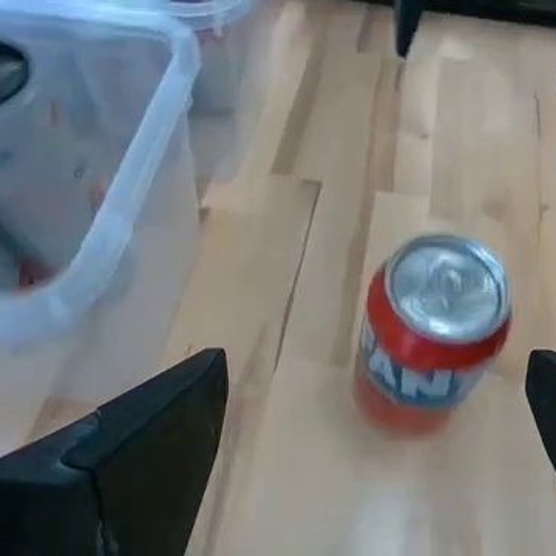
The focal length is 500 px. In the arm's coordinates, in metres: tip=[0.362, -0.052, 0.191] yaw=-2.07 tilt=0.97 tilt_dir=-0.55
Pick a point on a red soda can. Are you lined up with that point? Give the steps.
Red soda can: pixel (434, 326)
Going straight down, the gripper lands at: (328, 529)
Error right in the picture ≈ 0.036 m
Error up in the picture ≈ 0.057 m
Picture right, in the arm's axes = (cos(yaw), sin(yaw)) = (cos(-2.07), sin(-2.07)) = (-0.479, -0.878)
Picture up, in the arm's axes = (-sin(yaw), cos(yaw)) = (0.878, -0.479)
Move = error right · picture right + error up · picture up = 0.036 · (-0.479, -0.878) + 0.057 · (0.878, -0.479) = (0.033, -0.059) m
Target = tip + move = (0.362, -0.052) + (0.033, -0.059) = (0.395, -0.111) m
Length of the move = √(0.033² + (-0.059)²) = 0.068 m
Lined up (within 0.02 m)? 0.068 ≥ 0.02, so no
